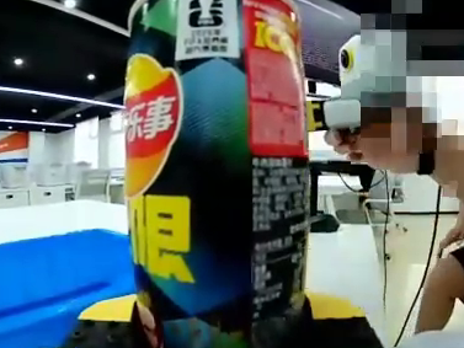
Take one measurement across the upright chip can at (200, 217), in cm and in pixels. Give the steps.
Real size ≈ 5.7 cm
Endpoints: (129, 221), (309, 211)
Apparent size = sqrt((309 - 129)^2 + (221 - 211)^2) = 180 px
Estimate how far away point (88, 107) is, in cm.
523.5
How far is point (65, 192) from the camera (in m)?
2.23
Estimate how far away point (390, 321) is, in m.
1.07
